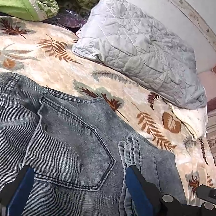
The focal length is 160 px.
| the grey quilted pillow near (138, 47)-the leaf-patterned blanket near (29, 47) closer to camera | The leaf-patterned blanket. |
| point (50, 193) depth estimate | 12.6 cm. |
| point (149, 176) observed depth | 24.3 cm. |
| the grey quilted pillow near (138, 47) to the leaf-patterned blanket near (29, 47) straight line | 37.5 cm. |
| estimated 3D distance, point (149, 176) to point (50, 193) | 17.7 cm. |
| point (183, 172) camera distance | 36.4 cm. |
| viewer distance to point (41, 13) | 45.5 cm. |
